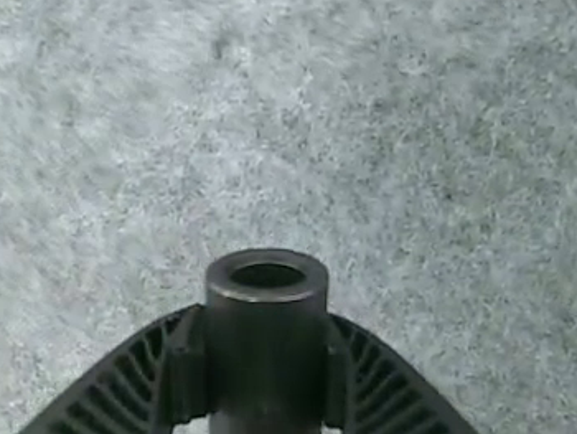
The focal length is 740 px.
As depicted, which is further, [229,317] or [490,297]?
[490,297]

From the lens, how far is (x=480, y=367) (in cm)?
19.9

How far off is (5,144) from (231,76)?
3.01 inches

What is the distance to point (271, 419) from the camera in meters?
0.125

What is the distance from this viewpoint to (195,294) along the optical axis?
0.721ft

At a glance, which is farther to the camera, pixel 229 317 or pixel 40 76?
pixel 40 76

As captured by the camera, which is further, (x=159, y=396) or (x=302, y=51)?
(x=302, y=51)

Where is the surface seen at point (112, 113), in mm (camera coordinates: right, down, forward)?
(-55, -32, 233)

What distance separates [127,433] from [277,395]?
3.1 cm

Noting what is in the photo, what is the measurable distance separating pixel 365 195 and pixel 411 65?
0.132 ft

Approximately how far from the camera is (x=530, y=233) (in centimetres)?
20.1

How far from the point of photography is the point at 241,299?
0.118m

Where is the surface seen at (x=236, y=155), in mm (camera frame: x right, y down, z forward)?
(-16, -18, 222)

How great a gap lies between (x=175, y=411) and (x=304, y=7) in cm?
14.2

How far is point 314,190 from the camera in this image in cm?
21.6

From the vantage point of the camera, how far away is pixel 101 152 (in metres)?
0.232

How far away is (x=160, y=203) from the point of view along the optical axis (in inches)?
8.89

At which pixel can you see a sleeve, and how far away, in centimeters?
(262, 368), 12.2 centimeters
